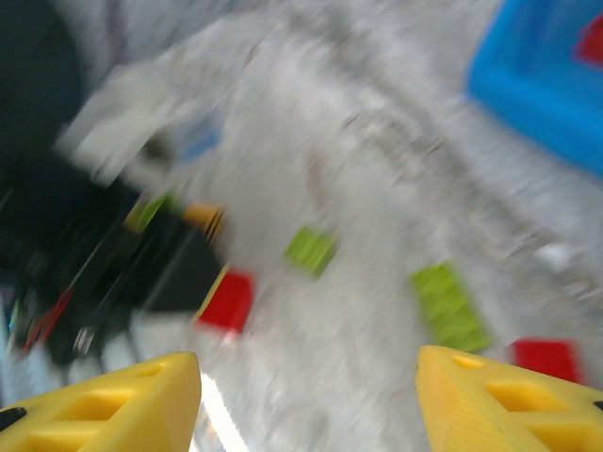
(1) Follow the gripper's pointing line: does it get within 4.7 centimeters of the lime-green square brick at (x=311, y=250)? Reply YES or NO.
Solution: NO
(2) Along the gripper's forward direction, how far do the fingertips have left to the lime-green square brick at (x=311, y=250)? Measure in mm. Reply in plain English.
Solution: Measured along the approach axis, the fingertips are short of the lime-green square brick at (x=311, y=250) by 191 millimeters.
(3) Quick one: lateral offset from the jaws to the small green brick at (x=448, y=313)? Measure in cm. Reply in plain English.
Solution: The off-center distance of the small green brick at (x=448, y=313) from the gripper centerline is 9.9 centimeters right.
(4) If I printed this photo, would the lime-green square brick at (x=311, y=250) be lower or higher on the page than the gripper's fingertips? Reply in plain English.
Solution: In the photo, the lime-green square brick at (x=311, y=250) appears higher than the gripper's fingertips.
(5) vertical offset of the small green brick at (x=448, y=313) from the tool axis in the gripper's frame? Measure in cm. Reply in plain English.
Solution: The up/down move of the end effector in its own frame that lines it up with the small green brick at (x=448, y=313) is 8.9 centimeters down.
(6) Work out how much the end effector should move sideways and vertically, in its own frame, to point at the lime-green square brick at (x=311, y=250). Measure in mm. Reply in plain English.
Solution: The in-plane displacement from the gripper axis to the lime-green square brick at (x=311, y=250) amounts to 7 millimeters right and 72 millimeters down.
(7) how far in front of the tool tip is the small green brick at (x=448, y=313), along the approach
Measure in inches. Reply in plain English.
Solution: The forward offset of the small green brick at (x=448, y=313) from the gripper's fingertips along the approach axis is 5.2 inches.
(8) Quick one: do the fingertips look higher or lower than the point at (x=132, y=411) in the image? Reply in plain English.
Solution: The fingertips are higher in the image.
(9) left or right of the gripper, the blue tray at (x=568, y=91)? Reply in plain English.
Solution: Relative to the gripper, the blue tray at (x=568, y=91) is on the right.
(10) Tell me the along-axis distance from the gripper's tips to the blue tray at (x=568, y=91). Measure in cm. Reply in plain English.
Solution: Ignoring sideways offset, the blue tray at (x=568, y=91) is ahead of the fingertips along the gripper's axis by 28.8 centimeters.
